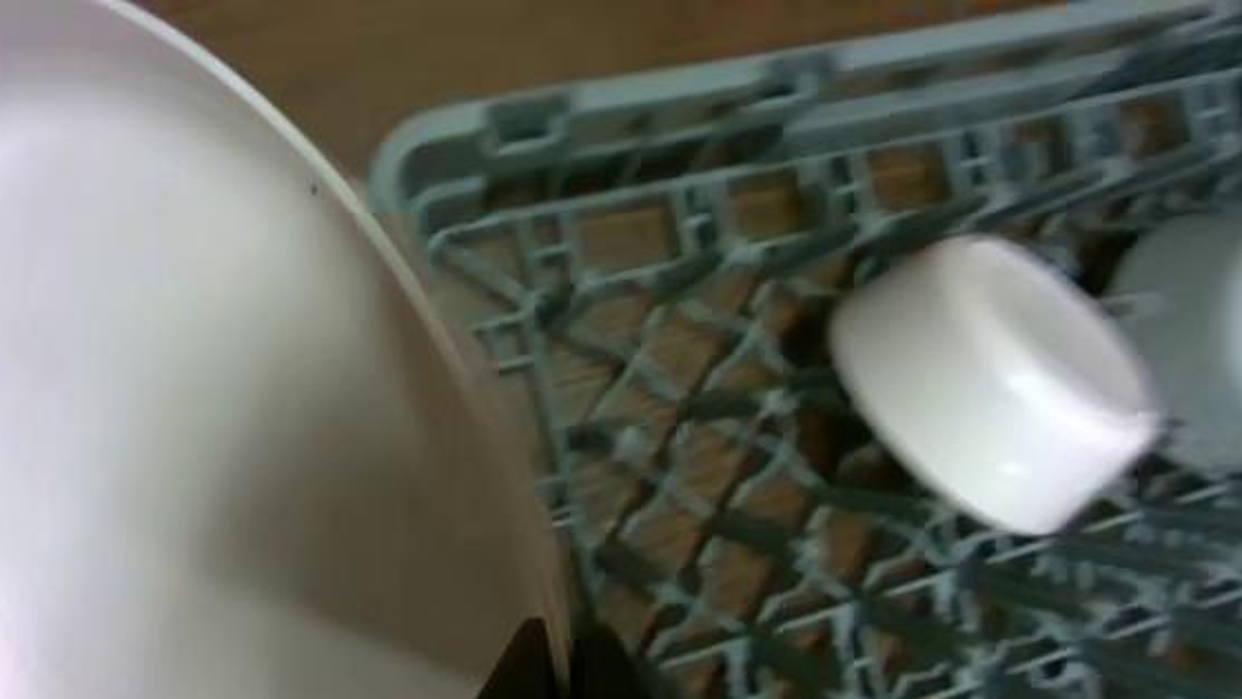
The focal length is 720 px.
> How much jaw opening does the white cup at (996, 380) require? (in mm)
My estimate is 103 mm.
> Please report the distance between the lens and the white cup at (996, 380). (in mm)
About 230 mm from the camera.
